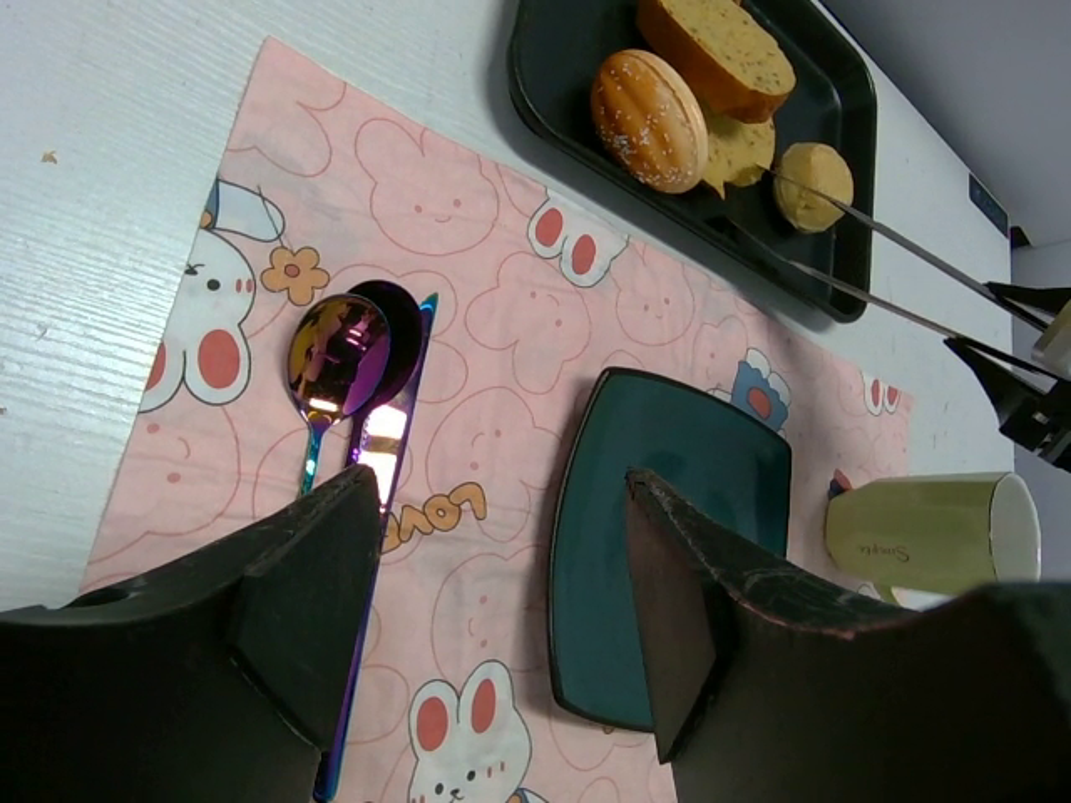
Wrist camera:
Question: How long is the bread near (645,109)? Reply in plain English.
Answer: Around 8 cm, longest side.

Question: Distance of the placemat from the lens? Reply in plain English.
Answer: 29 cm or so.

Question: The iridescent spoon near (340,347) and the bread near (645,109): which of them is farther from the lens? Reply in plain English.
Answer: Farther: the bread

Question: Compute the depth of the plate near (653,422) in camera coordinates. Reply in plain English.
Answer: Around 36 cm.

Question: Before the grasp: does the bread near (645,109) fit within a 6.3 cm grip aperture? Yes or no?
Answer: yes

